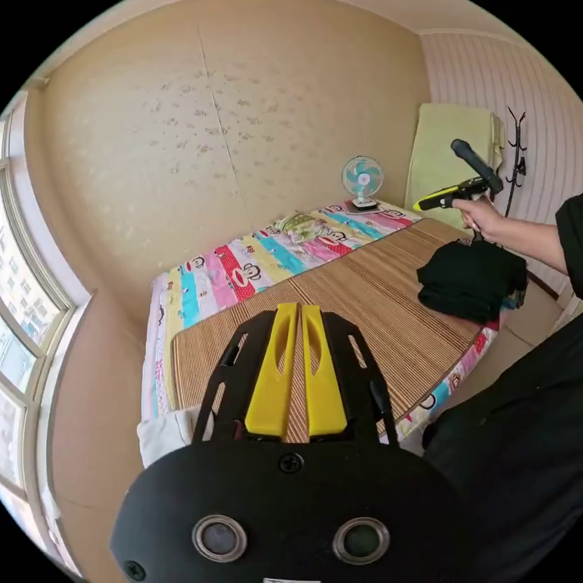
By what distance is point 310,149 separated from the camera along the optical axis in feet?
5.311

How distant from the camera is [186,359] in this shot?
90.2 cm

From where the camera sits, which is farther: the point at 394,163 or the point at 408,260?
the point at 394,163

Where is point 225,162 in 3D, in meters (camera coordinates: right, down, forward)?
(-0.551, -1.065, 1.410)

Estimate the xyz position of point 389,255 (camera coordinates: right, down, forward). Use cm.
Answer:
(64.6, -24.8, 120.7)

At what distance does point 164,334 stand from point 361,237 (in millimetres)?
1529

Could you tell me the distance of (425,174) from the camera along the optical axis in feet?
6.407

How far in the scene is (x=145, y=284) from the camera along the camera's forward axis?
1.606m

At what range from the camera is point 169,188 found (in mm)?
1321

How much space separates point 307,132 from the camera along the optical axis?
59.53 inches

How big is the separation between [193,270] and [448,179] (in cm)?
294.3

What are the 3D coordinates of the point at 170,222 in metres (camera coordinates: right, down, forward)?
(-1.024, -0.598, 1.466)

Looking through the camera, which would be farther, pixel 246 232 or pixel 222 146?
pixel 246 232

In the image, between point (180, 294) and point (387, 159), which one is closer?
point (180, 294)

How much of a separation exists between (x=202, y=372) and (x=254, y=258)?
0.910 meters

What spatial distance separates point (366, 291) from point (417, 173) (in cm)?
226.2

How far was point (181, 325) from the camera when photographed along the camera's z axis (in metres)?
1.100

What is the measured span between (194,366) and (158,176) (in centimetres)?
144.7

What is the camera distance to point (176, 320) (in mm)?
1138

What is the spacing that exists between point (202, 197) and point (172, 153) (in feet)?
1.482

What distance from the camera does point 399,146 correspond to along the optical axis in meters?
1.894
